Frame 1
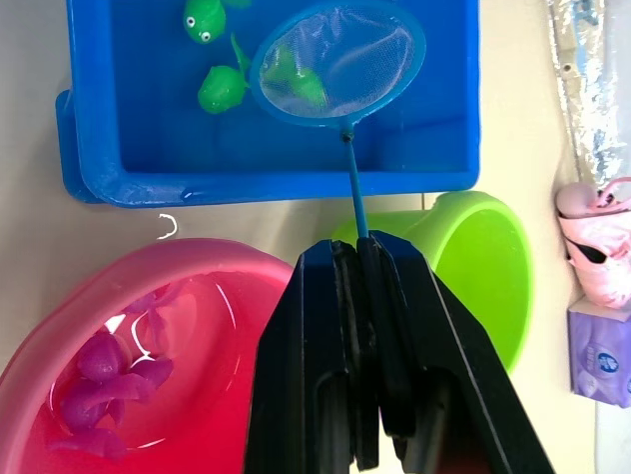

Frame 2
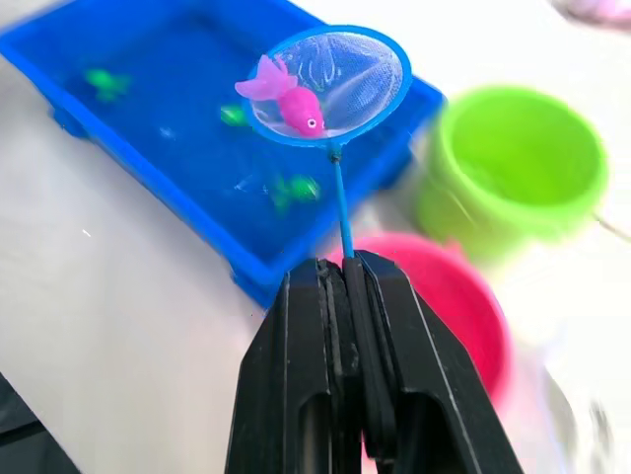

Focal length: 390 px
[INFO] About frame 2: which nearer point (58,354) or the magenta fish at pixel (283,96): The magenta fish at pixel (283,96)
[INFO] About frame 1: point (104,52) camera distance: 4.4 inches
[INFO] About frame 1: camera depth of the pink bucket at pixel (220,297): 7.7 inches
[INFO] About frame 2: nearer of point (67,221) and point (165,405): Point (165,405)
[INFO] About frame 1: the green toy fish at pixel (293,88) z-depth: 6.7 inches
